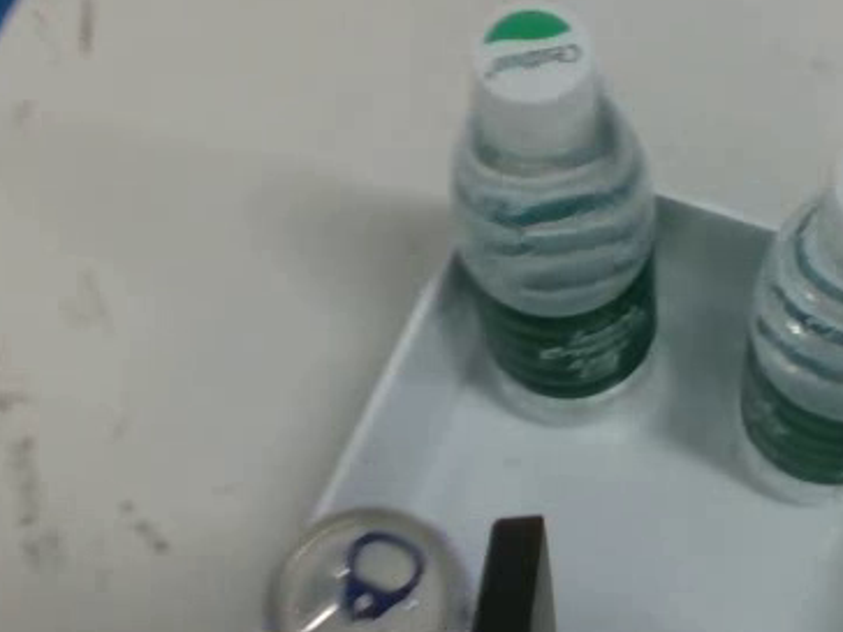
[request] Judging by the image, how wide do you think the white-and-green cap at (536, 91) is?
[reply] 3.0 centimeters
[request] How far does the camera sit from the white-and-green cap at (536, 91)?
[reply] 34.1 centimeters
